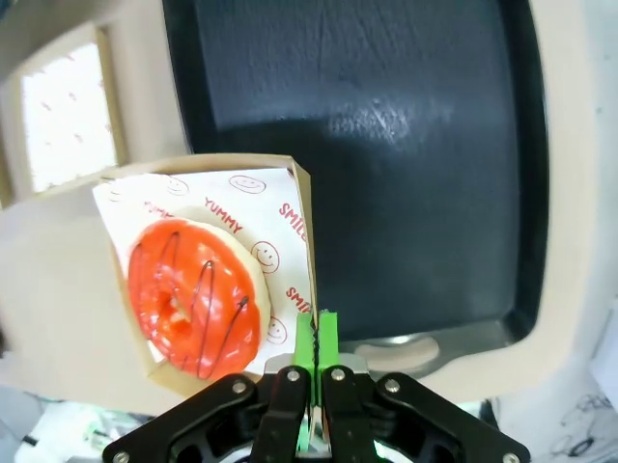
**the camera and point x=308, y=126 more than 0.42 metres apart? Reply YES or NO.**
NO

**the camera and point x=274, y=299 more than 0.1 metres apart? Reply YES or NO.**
YES

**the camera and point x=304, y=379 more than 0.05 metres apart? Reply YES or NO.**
YES

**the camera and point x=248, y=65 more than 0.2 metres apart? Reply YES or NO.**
YES

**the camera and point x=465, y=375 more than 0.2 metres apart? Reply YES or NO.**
YES

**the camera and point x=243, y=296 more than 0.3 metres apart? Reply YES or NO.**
NO

